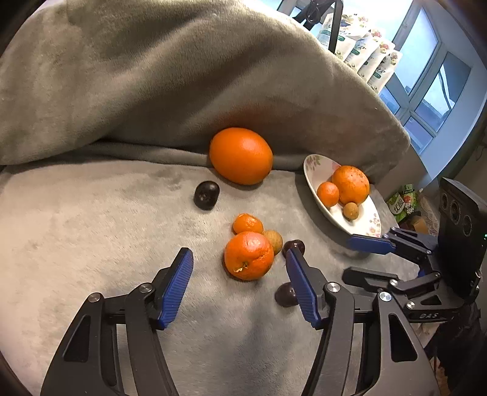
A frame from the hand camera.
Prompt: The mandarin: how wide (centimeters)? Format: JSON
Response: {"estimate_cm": 4.1}

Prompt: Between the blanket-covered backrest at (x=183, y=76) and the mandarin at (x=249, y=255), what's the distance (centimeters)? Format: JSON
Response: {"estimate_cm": 15.9}

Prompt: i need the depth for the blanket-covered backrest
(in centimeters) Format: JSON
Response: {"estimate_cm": 13.0}

